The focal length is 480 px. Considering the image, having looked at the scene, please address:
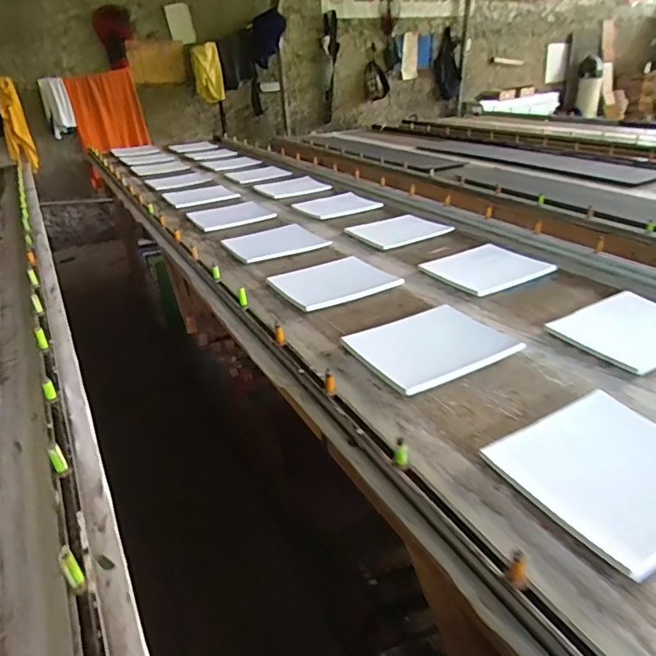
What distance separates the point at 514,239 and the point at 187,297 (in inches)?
43.00

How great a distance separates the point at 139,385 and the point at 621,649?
2.262m

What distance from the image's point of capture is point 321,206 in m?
1.819

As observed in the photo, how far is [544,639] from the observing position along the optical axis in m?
0.467

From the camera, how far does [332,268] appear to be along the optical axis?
129.0 cm

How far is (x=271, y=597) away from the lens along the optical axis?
4.705 ft

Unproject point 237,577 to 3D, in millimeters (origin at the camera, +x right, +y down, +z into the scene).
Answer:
(-280, 769, 1502)

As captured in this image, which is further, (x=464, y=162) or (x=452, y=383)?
(x=464, y=162)

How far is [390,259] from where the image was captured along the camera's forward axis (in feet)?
4.354

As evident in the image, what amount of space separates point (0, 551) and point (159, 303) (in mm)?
1979

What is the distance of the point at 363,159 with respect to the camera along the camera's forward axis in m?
2.657

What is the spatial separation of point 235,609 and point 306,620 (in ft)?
0.789

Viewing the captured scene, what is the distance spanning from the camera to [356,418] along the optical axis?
72.3 cm

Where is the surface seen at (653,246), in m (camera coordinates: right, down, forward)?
(1.071, -0.270, 1.599)

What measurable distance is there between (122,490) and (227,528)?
0.619 meters

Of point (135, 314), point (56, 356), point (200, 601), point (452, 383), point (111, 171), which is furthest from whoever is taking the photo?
point (135, 314)

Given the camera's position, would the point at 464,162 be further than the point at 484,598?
Yes

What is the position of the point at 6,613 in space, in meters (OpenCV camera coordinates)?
(-0.340, 0.302, 0.514)

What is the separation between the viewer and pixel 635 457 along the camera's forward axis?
0.687 m

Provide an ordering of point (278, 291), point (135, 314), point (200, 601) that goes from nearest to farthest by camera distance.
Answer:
point (278, 291), point (200, 601), point (135, 314)

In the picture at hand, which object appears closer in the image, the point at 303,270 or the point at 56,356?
the point at 56,356

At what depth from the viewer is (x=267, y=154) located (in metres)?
2.607

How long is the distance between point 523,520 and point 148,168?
2.533 metres
